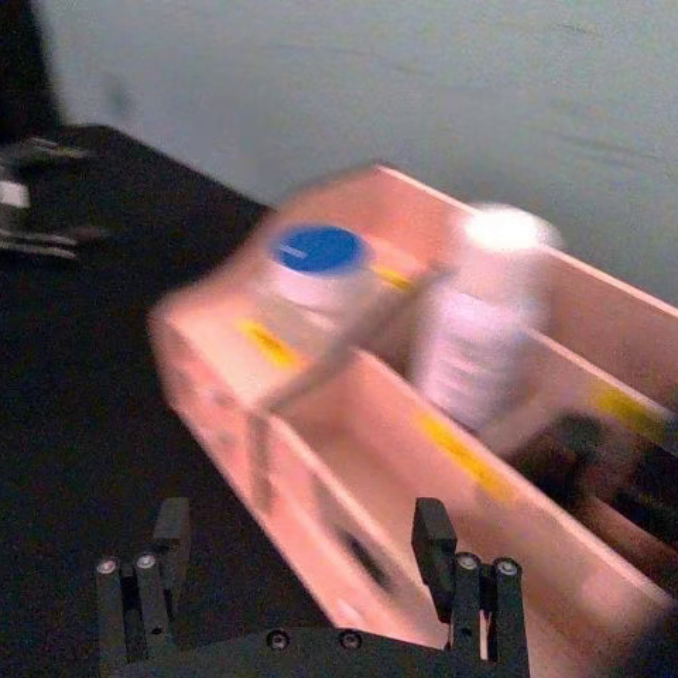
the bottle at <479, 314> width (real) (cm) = 5
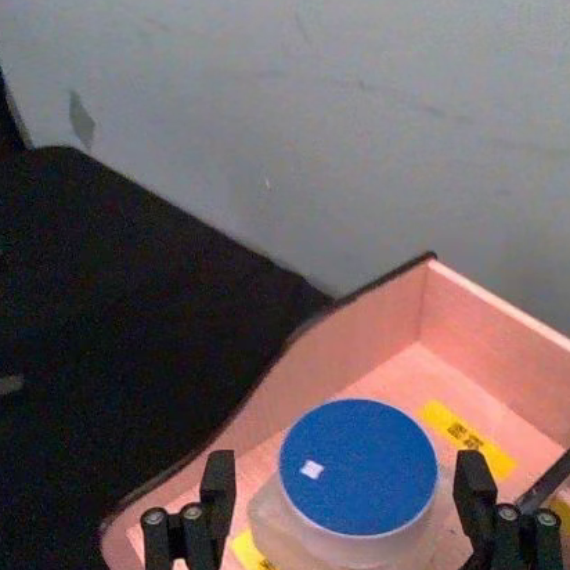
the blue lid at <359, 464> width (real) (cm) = 5
